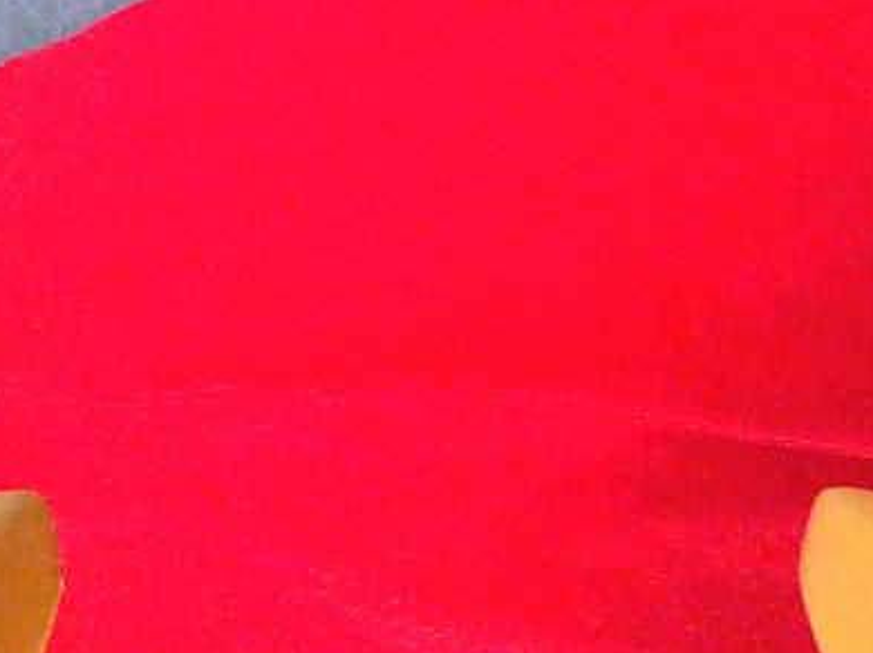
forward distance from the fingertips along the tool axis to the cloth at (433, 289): 8.5 centimetres
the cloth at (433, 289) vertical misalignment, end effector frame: 2.2 centimetres down
